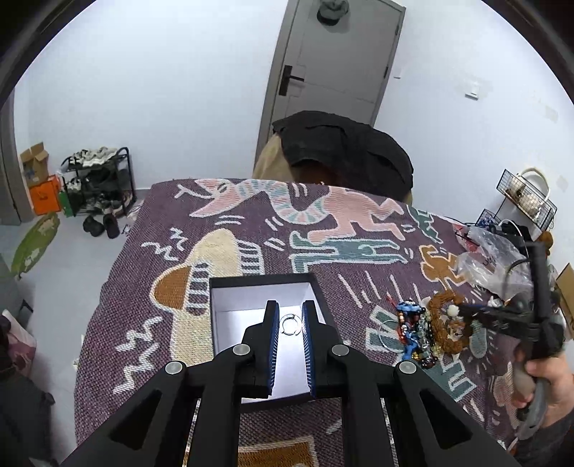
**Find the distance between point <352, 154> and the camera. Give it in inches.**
24

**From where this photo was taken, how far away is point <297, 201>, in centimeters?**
43

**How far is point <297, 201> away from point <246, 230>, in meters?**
0.13

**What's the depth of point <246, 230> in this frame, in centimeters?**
34

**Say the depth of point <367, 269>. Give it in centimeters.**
33

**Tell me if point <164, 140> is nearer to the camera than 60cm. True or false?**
False.

